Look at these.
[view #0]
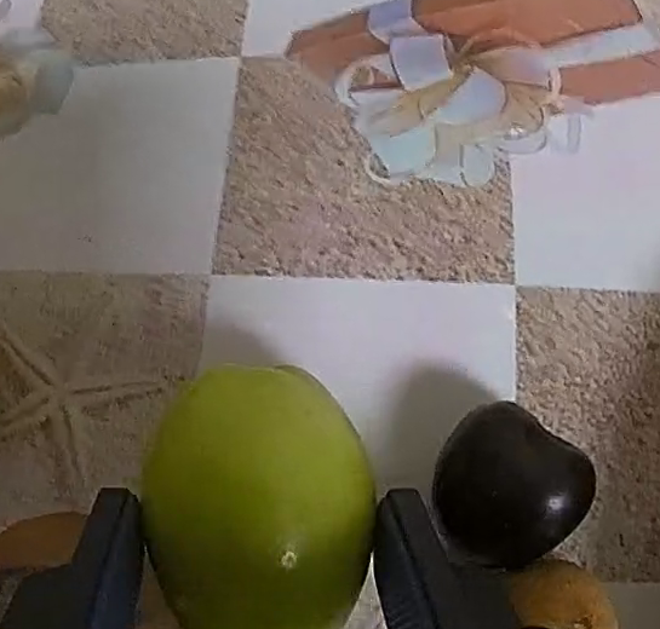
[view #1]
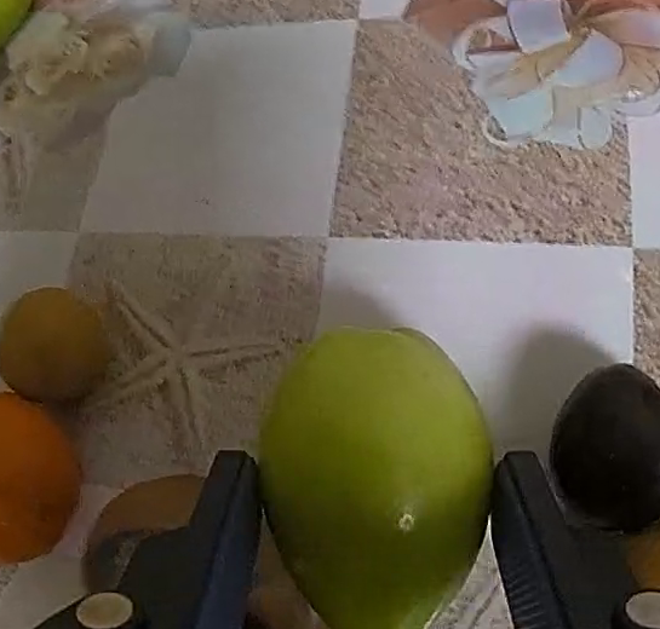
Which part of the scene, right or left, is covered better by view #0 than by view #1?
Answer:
right
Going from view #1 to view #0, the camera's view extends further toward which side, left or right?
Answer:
right
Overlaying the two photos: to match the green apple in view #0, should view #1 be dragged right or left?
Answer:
left
